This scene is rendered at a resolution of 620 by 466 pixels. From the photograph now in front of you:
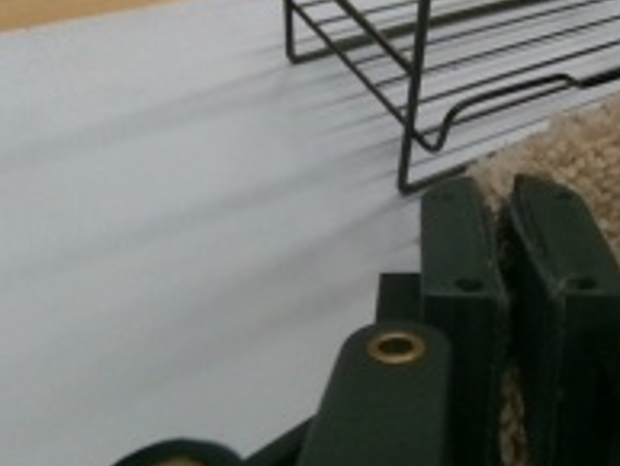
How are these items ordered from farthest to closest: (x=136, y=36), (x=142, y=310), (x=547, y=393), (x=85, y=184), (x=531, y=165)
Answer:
(x=136, y=36) → (x=85, y=184) → (x=142, y=310) → (x=531, y=165) → (x=547, y=393)

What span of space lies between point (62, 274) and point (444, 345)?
0.734ft

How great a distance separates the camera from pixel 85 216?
0.288 m

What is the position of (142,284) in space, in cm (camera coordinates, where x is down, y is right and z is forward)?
(1.8, -5.9, 26.7)

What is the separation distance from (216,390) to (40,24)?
26.5 cm

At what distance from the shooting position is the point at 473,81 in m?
0.357

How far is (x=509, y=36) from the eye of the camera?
0.388 m

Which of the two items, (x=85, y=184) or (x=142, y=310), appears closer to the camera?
(x=142, y=310)

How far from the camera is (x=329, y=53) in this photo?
364 millimetres

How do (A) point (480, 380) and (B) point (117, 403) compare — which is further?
(B) point (117, 403)

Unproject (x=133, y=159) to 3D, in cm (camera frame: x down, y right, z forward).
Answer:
(-3.2, -7.3, 31.0)

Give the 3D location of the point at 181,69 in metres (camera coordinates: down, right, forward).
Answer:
(-0.081, -0.062, 0.354)

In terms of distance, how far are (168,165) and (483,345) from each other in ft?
0.812

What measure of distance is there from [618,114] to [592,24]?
1.090 feet

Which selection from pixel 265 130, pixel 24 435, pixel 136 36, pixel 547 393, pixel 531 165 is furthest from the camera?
pixel 136 36

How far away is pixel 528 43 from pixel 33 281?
0.281 m

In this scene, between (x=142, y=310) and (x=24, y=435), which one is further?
(x=142, y=310)

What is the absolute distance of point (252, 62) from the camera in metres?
0.359

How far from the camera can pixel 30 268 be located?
0.889 feet

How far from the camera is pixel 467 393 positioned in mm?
79

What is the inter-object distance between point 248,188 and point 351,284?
0.213 feet

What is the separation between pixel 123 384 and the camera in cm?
24.1

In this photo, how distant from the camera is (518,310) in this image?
8.7 cm
